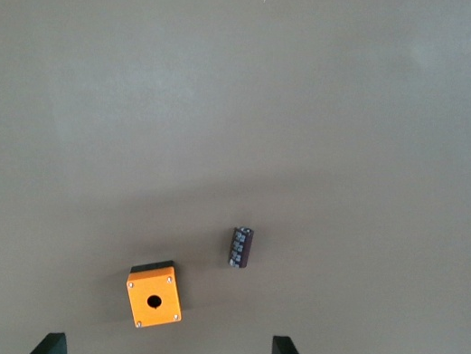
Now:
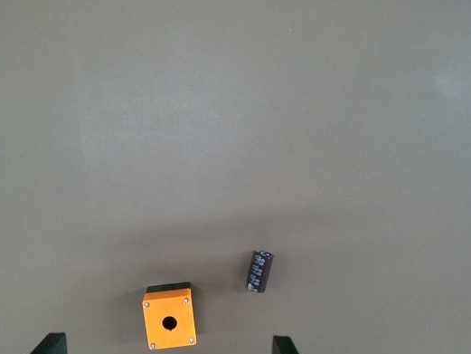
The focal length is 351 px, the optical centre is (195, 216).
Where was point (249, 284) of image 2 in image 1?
[231, 260]
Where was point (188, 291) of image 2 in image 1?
[171, 269]
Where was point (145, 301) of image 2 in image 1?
[129, 282]
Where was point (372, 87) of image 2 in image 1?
[349, 58]
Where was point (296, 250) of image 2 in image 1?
[276, 225]
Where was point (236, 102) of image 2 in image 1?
[212, 78]
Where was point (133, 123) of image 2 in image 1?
[107, 103]
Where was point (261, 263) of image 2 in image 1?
[242, 239]
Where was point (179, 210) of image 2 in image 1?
[159, 190]
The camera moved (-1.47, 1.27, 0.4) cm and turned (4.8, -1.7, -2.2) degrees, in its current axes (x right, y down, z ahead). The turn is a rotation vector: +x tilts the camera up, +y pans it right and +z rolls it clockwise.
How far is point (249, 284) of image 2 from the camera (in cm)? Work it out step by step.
Same point in image 1: (231, 260)
Lens distortion: small
With the camera's turn undone = (231, 260) rotated by (-4.8, 1.7, 2.2) degrees = (240, 292)
Parallax in x = 240 - 249 = -9 px, too small to triangulate
Depth by eye ~ 55.9 cm
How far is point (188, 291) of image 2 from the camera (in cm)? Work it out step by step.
Same point in image 1: (171, 269)
Lens distortion: small
With the camera's turn undone = (171, 269) rotated by (-4.8, 1.7, 2.2) degrees = (179, 299)
Parallax in x = 179 - 188 = -9 px, too small to triangulate
Depth by eye ~ 53.5 cm
